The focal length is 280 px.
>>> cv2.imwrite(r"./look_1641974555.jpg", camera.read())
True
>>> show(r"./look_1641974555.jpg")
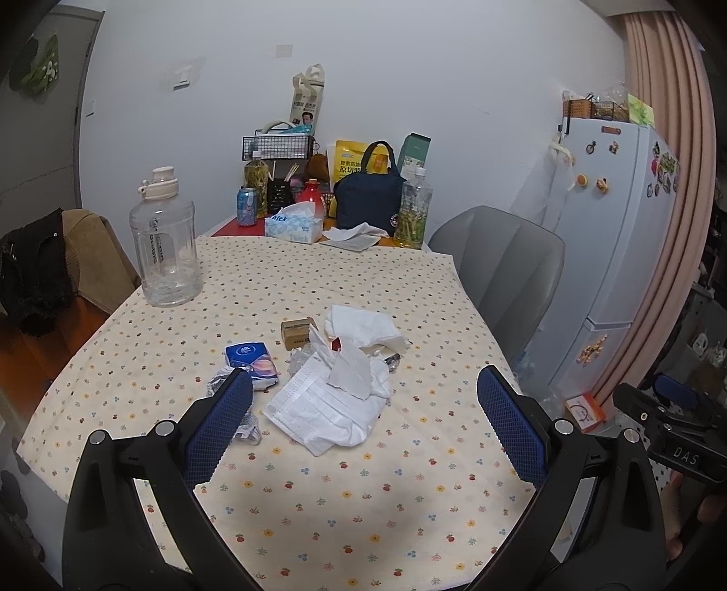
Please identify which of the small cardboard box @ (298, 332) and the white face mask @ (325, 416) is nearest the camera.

white face mask

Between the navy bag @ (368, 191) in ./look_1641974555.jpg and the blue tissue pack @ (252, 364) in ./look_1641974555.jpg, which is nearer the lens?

blue tissue pack

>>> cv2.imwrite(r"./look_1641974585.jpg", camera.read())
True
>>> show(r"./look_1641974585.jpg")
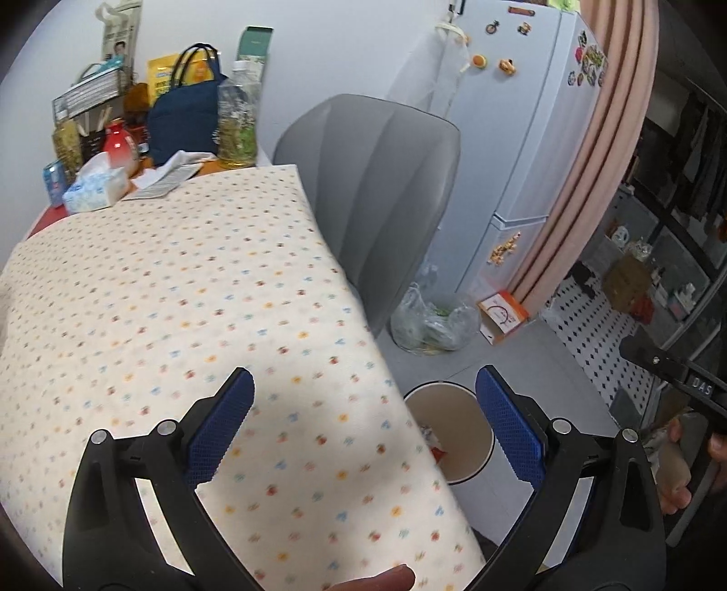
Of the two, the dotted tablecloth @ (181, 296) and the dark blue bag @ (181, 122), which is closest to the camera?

dotted tablecloth

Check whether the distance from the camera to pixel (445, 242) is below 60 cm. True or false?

false

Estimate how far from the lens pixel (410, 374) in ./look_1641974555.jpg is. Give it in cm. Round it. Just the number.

35

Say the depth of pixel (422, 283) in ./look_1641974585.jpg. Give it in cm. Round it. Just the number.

121

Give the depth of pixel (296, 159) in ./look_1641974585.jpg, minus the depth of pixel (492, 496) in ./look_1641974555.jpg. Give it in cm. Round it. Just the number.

45

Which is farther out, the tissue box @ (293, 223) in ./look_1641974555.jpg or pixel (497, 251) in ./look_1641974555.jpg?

pixel (497, 251) in ./look_1641974555.jpg

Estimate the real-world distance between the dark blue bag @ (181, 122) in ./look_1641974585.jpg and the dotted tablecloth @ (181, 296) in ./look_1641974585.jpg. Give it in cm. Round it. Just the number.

45

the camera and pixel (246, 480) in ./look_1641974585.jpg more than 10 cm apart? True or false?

true

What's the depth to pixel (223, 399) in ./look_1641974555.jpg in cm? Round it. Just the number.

8

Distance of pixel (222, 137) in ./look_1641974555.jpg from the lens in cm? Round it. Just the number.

96

